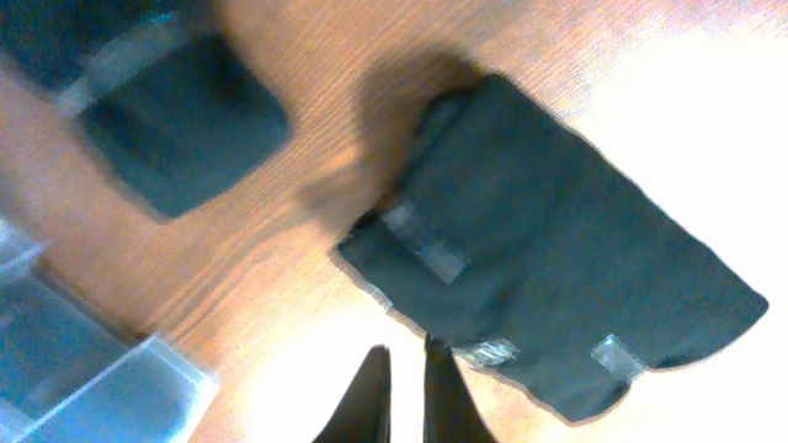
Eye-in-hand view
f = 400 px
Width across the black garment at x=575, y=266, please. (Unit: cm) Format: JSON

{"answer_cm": 10}

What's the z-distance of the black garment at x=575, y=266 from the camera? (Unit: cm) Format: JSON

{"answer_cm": 18}

